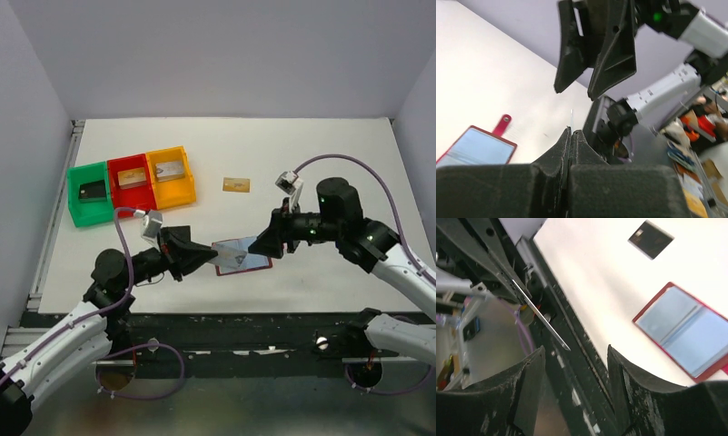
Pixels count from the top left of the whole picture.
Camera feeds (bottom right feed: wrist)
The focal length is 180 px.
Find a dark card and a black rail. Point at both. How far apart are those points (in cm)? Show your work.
Dark card: pixel (650, 238), depth ~ 37.1 cm
Black rail: pixel (573, 349), depth ~ 44.0 cm
Offset across the image ~ 29.2 cm
Depth offset = 44.0 - 37.1 = 6.9 cm
Straight-line distance = sqrt(offset across the image**2 + depth offset**2) = sqrt(29.2**2 + 6.9**2) = 30.0 cm
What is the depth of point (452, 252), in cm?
19.3
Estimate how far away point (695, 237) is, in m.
0.322
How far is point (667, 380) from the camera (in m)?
0.309
